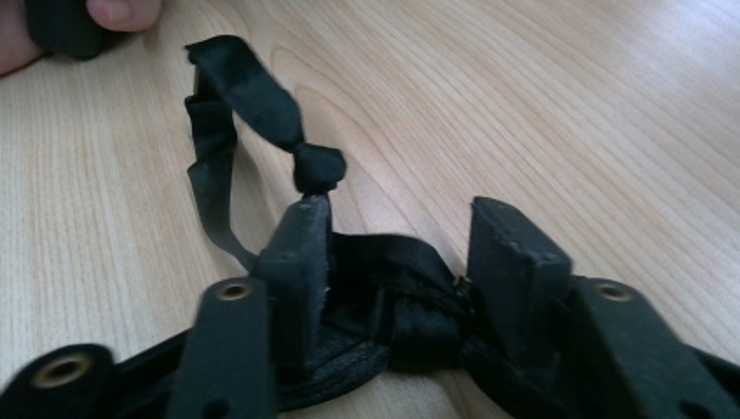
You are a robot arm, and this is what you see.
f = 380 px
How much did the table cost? Can't tell from the photo.
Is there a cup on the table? No, there is no cup in view.
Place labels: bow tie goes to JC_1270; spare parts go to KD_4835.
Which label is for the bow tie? The bow tie goes to JC_1270.
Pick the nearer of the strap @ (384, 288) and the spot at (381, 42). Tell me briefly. I'd say the strap @ (384, 288).
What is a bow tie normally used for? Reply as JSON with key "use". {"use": "worn around the neck as formal wear"}
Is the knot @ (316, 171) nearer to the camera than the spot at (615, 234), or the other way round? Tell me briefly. Pretty sure it's the knot @ (316, 171).
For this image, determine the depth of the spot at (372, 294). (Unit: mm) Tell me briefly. 88 millimetres from the camera.
